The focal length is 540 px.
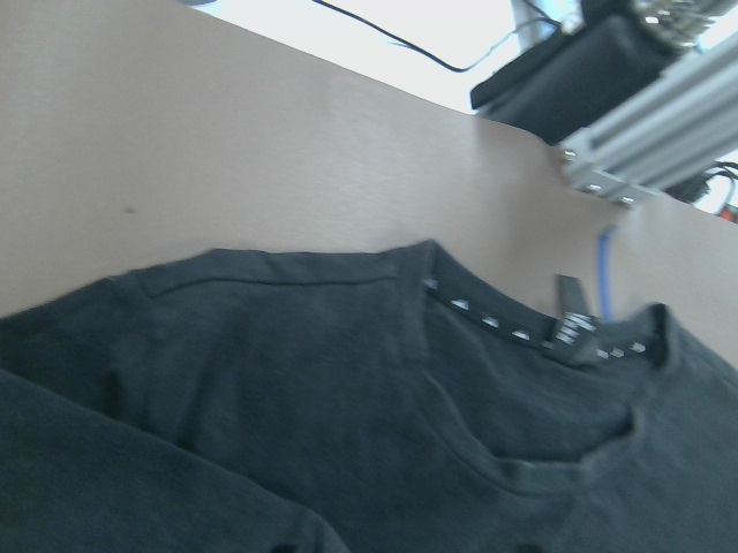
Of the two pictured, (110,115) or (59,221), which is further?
(110,115)

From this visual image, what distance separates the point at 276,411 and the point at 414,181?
148mm

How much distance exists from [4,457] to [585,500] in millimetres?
258

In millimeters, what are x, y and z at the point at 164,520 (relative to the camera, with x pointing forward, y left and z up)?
(185, 71, -83)

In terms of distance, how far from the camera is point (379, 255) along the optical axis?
0.265 m

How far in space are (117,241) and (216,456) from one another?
94 mm

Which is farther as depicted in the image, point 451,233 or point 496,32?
point 496,32

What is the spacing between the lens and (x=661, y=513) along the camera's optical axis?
300mm

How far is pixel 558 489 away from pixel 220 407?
0.572 feet

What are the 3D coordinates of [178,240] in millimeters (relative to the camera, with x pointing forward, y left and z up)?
(227, 81, 17)

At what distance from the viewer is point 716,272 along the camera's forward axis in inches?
16.12

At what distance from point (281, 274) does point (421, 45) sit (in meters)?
0.349

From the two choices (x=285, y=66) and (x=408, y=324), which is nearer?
(x=408, y=324)

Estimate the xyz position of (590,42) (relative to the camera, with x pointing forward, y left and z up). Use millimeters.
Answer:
(316, -131, 141)

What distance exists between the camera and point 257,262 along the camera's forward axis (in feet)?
0.757

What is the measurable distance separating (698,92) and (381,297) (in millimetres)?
196

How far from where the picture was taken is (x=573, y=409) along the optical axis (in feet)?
0.962

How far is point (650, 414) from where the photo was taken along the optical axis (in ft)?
1.049

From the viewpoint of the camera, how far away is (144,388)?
19.4 centimetres

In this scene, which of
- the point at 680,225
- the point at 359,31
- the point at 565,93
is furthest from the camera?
the point at 359,31

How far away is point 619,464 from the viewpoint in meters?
0.294

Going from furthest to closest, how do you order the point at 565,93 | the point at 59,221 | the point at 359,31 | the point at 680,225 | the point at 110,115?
the point at 359,31 → the point at 680,225 → the point at 565,93 → the point at 110,115 → the point at 59,221

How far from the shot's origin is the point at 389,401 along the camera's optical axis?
0.243 meters
